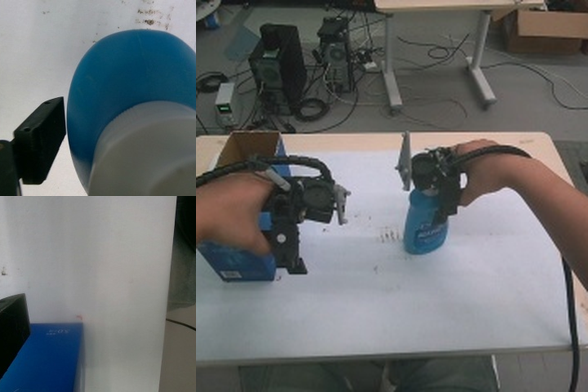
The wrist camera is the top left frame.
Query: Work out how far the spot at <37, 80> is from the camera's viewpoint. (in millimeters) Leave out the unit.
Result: 220
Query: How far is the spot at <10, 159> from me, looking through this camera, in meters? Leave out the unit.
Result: 0.074
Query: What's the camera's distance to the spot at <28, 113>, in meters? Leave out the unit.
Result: 0.229
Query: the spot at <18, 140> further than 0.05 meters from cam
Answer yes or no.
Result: Yes.
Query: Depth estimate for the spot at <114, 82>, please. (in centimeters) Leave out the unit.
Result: 8.2
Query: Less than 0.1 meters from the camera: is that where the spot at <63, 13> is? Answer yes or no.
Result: No.
